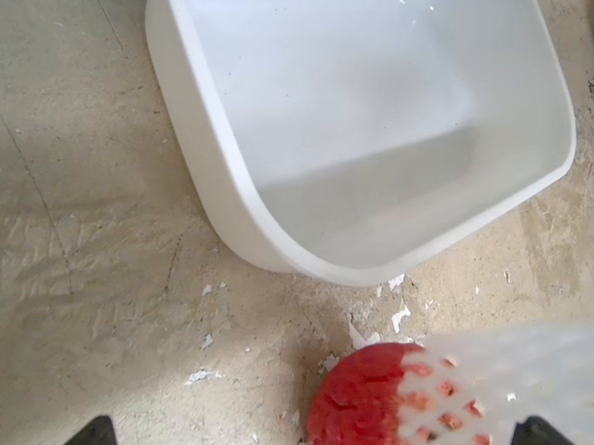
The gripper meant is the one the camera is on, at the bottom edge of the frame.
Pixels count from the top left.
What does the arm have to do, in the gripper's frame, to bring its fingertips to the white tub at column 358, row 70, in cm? The move is 2.5 cm right, 4.8 cm up and 19.6 cm forward.
